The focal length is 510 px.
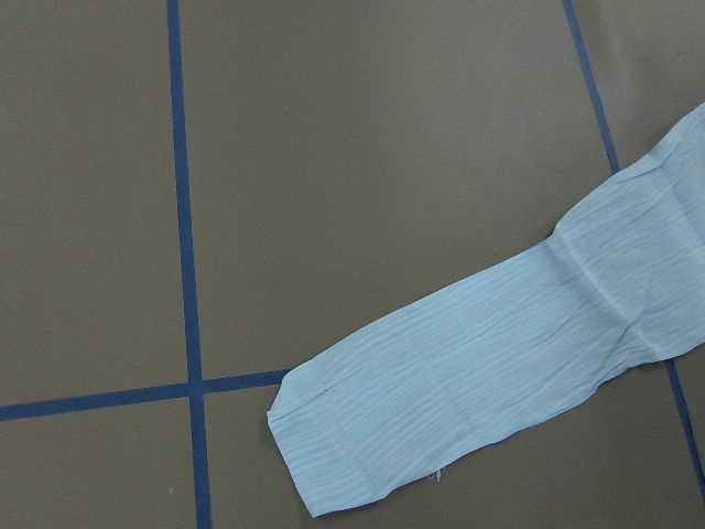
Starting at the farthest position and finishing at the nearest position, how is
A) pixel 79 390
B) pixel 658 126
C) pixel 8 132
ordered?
1. pixel 658 126
2. pixel 8 132
3. pixel 79 390

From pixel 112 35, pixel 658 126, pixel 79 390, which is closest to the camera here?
pixel 79 390

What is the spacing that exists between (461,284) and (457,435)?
122 mm

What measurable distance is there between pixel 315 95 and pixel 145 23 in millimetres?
161

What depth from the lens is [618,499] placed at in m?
0.41

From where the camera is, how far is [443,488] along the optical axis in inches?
15.28

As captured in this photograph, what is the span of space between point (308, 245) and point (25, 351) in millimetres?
220

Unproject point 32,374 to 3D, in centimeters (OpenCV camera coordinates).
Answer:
(-22.7, 7.6, 36.2)

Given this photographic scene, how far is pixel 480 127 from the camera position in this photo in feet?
1.58

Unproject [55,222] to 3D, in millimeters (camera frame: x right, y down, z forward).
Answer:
(-228, -35, 393)

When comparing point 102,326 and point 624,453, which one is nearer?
point 102,326

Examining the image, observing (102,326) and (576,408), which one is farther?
(576,408)

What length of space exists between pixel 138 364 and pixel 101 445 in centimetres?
5.9

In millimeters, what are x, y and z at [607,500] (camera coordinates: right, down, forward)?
(203, 186, 407)

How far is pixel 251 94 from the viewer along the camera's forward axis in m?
0.45

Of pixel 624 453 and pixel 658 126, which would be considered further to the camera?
pixel 658 126

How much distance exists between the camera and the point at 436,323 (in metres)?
0.42

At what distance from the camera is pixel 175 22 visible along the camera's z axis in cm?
45.6

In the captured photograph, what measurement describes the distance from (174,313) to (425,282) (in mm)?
202

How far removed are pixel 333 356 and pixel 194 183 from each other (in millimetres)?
180

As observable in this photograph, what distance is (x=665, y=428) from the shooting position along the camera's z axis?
0.43 meters

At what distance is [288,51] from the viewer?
0.47 meters

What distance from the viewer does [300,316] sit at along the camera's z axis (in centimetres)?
40.5
